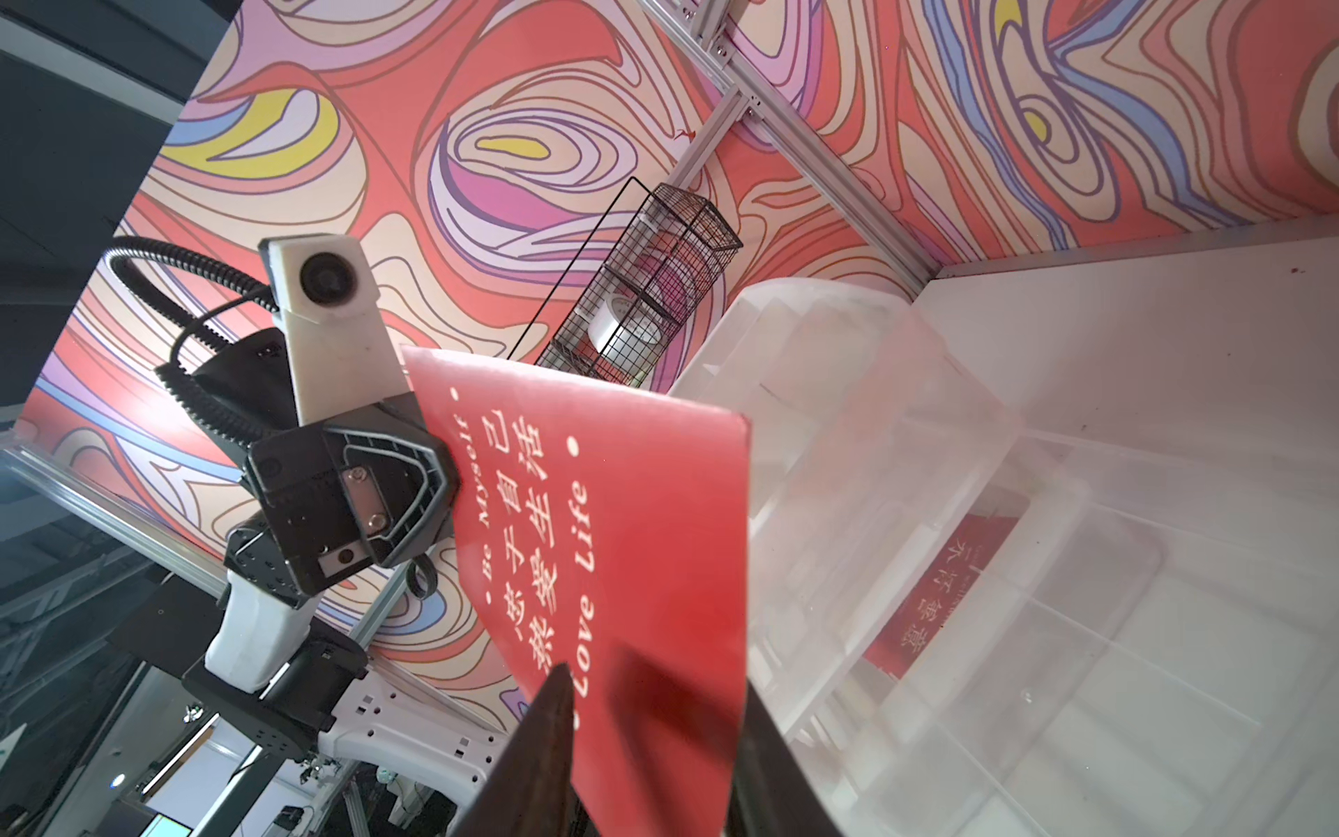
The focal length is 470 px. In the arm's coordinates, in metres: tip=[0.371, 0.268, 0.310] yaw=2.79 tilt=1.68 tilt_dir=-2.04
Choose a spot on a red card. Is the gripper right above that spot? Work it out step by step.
Red card: at (602, 503)
Where the gripper would land: (649, 685)
Gap right in the picture ≈ 0.021 m (measured in the arm's xy plane; from this camera angle, the point appears left of the landing spot)
Gap up in the picture ≈ 0.003 m
Picture right, in the arm's axes = (cos(yaw), sin(yaw)) = (cos(2.79), sin(2.79)) = (-0.939, 0.344)
Picture up, in the arm's axes = (-sin(yaw), cos(yaw)) = (-0.344, -0.939)
Move = gap right × picture right + gap up × picture up = 0.021 × (-0.939, 0.344) + 0.003 × (-0.344, -0.939) = (-0.021, 0.004) m
Target = tip + move = (0.371, 0.268) + (-0.021, 0.004) = (0.350, 0.272) m
Length of the move = √((-0.021)² + 0.004²) = 0.021 m
Lined up (within 0.02 m)? 0.021 ≥ 0.02, so no
